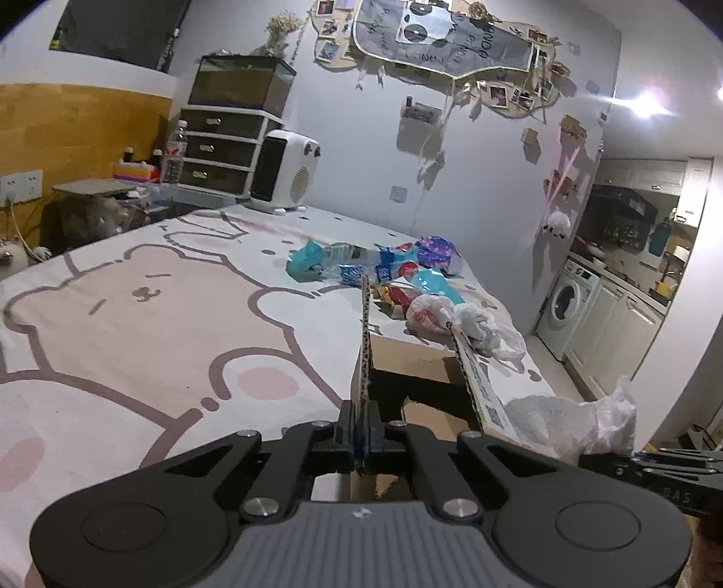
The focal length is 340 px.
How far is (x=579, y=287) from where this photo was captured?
246.1cm

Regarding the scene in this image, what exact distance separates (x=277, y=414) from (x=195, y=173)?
1.01m

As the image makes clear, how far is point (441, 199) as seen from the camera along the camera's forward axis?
3.577ft

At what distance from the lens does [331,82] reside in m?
0.95

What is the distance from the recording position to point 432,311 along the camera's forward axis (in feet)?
1.37

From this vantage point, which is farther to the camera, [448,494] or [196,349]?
[196,349]

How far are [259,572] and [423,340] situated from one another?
389 millimetres

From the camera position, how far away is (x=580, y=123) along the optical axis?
33.95 inches

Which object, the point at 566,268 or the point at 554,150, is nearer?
the point at 554,150

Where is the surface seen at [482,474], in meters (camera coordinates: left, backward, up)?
(-0.029, -0.072, -0.034)

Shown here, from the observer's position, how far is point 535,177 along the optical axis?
996mm

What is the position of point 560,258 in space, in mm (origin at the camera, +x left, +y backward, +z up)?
(-759, -1098, 274)

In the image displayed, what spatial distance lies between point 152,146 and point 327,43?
2.612 feet

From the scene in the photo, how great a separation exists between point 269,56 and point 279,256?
0.78 m

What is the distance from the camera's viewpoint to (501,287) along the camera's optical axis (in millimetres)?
1189

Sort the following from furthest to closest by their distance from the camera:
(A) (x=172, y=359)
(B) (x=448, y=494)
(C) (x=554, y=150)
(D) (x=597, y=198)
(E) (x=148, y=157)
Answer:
(D) (x=597, y=198)
(E) (x=148, y=157)
(C) (x=554, y=150)
(A) (x=172, y=359)
(B) (x=448, y=494)

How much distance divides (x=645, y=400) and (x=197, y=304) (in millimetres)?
2192

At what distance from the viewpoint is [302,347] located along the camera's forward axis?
0.32 m

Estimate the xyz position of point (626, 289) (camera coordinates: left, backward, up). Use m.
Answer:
(-1.901, -1.849, 0.290)

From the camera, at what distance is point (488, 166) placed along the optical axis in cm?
101.4

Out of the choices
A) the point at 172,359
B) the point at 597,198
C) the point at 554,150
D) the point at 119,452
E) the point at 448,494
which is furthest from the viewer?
the point at 597,198

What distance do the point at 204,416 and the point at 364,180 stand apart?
3.526ft

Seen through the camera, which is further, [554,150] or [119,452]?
[554,150]
